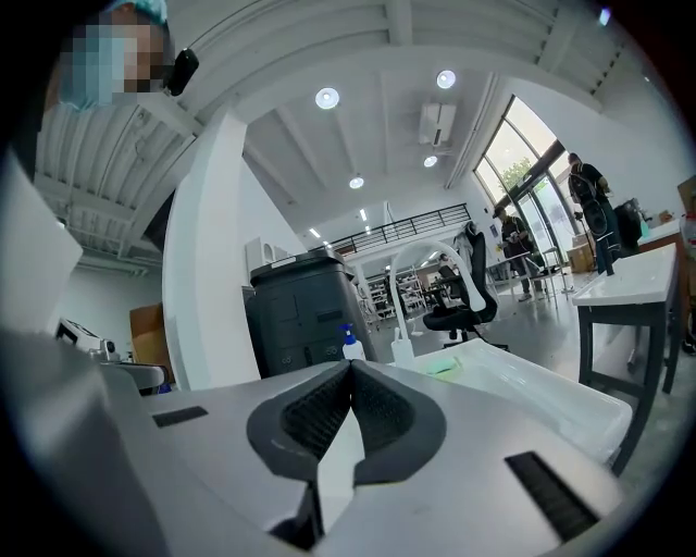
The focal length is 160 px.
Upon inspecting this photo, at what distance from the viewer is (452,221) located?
5.653 meters

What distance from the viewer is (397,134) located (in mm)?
3811

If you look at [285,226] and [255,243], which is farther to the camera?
[285,226]

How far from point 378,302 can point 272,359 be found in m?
5.477

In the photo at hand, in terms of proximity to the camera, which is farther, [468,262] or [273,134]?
[273,134]

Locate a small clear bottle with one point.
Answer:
(352, 349)

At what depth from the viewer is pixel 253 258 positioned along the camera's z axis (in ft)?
6.300

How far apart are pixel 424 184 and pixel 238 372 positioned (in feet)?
25.218

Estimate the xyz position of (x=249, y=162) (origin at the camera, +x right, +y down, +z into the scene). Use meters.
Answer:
(-2.695, -3.119, 3.410)

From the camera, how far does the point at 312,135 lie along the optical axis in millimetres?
3514

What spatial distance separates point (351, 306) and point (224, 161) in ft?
3.643

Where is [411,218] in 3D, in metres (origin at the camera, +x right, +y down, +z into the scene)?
(2.354, -2.420, 5.988)

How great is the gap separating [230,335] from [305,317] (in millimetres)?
341

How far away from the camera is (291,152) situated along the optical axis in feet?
12.467

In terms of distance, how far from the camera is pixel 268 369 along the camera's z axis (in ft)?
2.500

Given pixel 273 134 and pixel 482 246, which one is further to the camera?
pixel 273 134

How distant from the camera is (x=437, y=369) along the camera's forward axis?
38.4cm

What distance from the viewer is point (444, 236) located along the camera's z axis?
18.618ft
